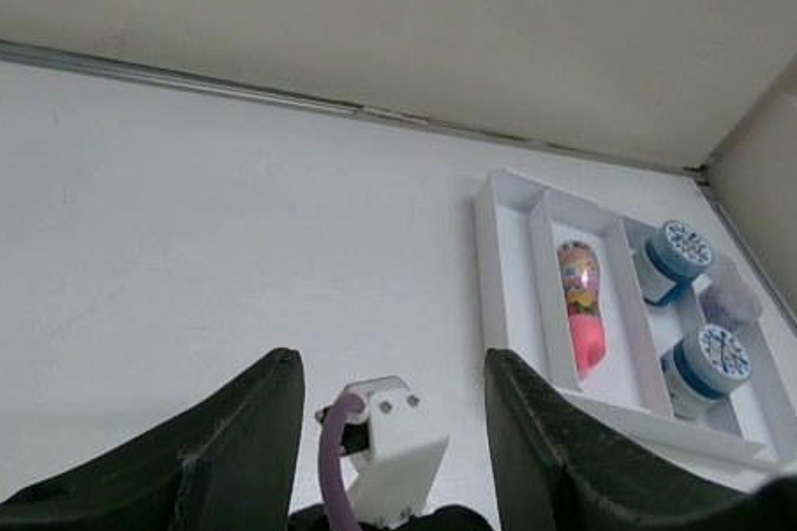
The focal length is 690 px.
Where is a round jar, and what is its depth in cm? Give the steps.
Location: (706, 364)
Endpoints: (669, 391), (740, 342)
Apparent size = √((740 - 669)² + (391 - 342)²) = 86 px
Real size ≈ 8.0 cm
Distance = focal length × real size / apparent size = 690 × 8.0 / 86 = 64.2 cm
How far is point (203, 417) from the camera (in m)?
0.102
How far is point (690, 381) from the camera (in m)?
0.620
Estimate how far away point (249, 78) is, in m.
0.702
